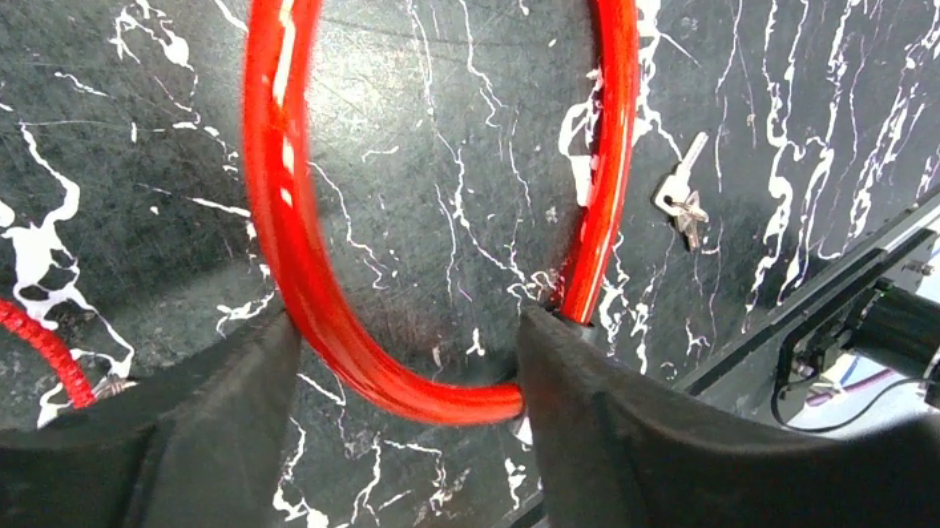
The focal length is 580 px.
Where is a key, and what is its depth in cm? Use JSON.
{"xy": [674, 192], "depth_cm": 27.8}
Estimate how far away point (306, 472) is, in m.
0.227
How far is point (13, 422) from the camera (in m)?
0.161
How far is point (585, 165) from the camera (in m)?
0.240
